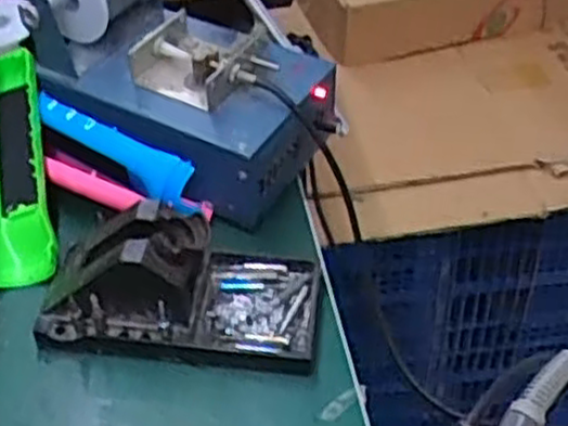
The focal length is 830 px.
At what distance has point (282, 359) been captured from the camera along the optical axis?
466 mm

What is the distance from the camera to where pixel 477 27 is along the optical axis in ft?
3.250

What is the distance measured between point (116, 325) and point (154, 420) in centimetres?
5.8

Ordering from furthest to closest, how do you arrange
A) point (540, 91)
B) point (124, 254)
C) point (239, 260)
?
point (540, 91) → point (239, 260) → point (124, 254)

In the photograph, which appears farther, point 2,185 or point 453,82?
point 453,82

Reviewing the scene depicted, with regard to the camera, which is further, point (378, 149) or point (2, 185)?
point (378, 149)

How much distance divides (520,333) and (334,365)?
2.106 ft

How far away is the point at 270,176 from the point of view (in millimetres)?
529

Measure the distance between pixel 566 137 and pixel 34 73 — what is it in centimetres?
64.8

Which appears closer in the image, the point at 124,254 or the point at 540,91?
the point at 124,254

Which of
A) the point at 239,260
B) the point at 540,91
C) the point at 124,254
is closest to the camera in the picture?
the point at 124,254

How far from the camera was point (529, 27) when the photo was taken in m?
0.980

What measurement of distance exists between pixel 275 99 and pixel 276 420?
0.648 ft

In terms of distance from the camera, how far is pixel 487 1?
962mm

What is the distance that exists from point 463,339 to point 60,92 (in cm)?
67.0

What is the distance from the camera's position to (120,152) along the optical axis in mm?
529

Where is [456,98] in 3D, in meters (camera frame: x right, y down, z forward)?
(0.198, -0.132, 0.962)

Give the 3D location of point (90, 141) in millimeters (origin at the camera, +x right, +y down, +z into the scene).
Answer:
(-127, -47, 539)

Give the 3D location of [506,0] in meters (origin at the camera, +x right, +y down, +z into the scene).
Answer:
(0.257, -0.245, 0.962)

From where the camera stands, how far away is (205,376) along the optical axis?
47.7cm

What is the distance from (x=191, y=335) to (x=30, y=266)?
12.0 centimetres

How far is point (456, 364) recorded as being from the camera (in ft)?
3.577

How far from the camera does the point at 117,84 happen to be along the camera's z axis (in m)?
0.539
